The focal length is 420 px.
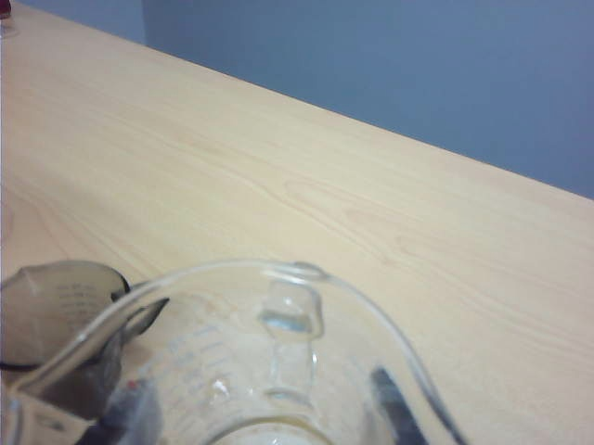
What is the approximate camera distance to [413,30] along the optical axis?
2.092 ft

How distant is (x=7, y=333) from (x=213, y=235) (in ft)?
0.518

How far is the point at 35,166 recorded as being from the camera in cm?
36.6

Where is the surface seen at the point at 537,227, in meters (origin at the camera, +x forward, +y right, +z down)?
(0.380, 0.211, 0.006)

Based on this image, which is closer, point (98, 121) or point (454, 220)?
point (454, 220)

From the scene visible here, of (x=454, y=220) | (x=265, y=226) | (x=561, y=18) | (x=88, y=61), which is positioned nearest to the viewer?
(x=265, y=226)

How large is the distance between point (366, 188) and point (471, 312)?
160 millimetres

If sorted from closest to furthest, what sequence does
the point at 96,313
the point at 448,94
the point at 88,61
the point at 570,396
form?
the point at 96,313 < the point at 570,396 < the point at 88,61 < the point at 448,94

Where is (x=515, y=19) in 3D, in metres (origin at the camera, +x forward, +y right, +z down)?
(0.563, 0.284, -0.269)

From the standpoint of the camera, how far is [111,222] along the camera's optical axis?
317mm

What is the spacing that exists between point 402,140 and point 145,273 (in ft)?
1.127

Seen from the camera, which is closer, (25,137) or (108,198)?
(108,198)

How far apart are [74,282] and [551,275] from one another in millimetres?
324

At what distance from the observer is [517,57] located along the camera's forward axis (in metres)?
0.579

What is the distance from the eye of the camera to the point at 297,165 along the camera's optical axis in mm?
423

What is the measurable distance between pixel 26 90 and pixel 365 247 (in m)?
0.441

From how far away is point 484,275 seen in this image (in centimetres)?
31.6

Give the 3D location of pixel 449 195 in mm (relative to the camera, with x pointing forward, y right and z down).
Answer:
(410, 143, -25)

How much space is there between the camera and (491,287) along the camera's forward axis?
0.306 meters

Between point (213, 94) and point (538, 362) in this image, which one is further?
point (213, 94)

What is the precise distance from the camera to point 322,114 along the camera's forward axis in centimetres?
54.2

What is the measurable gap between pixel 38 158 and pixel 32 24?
19.33 inches

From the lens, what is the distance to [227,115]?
504 millimetres
